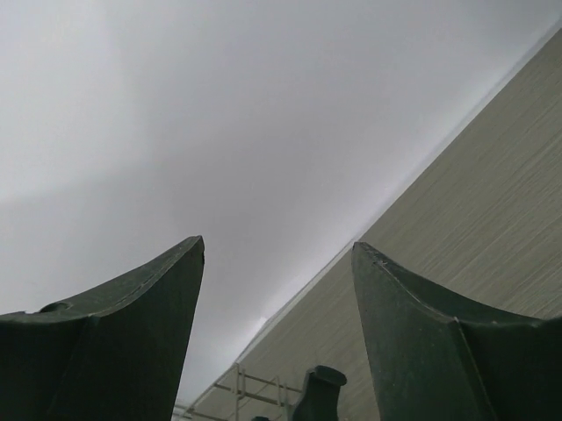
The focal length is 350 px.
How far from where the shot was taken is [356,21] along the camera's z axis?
494 mm

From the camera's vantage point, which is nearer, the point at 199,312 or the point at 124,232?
the point at 124,232

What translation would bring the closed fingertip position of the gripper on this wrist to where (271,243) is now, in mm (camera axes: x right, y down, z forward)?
(-18, 50, 548)

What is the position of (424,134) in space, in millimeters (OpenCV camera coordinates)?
(248, -132, 598)

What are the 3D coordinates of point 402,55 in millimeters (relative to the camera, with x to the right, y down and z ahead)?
(185, -238, 525)

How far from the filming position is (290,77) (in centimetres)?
52.7

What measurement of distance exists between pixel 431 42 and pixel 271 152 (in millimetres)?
299

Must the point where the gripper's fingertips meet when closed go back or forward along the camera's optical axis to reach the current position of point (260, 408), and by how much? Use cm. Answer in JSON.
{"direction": "forward", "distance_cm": 33.4}

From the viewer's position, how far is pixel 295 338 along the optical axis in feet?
2.20

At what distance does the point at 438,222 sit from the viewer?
0.50m

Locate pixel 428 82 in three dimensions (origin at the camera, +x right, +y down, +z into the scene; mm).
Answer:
(236, -206, 550)

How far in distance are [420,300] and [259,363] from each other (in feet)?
2.38

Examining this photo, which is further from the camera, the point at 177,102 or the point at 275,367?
the point at 275,367

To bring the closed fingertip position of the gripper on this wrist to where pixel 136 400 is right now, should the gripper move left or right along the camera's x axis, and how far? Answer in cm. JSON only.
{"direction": "left", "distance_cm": 3.3}

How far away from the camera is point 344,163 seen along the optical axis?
2.022 ft

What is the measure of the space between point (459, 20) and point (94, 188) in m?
0.64

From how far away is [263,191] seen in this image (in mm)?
631

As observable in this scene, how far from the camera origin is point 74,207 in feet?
1.98

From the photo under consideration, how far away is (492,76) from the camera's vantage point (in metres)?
0.55

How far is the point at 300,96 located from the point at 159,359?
0.50 m

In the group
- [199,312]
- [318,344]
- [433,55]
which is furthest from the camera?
[199,312]

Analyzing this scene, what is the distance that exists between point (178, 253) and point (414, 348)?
0.08m

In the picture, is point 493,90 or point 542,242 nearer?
point 542,242

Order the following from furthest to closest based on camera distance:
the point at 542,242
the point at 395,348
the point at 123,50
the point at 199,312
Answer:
the point at 199,312 → the point at 123,50 → the point at 542,242 → the point at 395,348

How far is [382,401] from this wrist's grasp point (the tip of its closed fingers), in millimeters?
69

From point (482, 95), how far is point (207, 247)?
56.3cm

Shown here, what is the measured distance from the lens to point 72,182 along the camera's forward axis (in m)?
0.58
